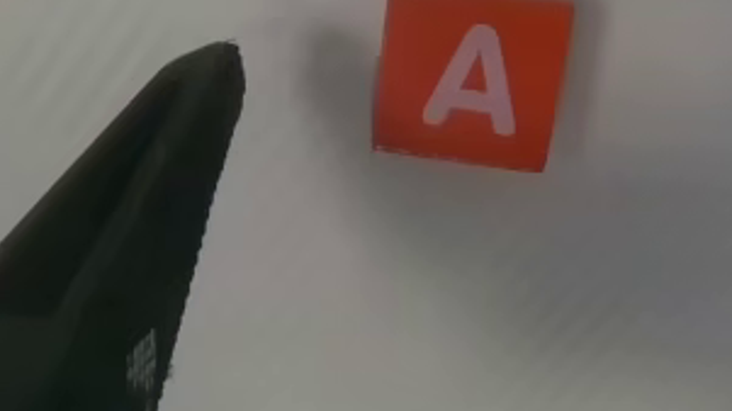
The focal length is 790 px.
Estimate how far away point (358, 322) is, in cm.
16.0
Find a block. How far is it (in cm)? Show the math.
Pixel: (473, 71)
Endpoints: (384, 58), (559, 83)
Apparent size = sqrt((559 - 384)^2 + (83 - 58)^2) = 177 px
True size: about 2.9 cm
Depth = focal length * true size / apparent size = 790 * 2.9 / 177 = 12.9 cm
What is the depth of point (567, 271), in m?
0.156
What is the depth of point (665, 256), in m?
0.155
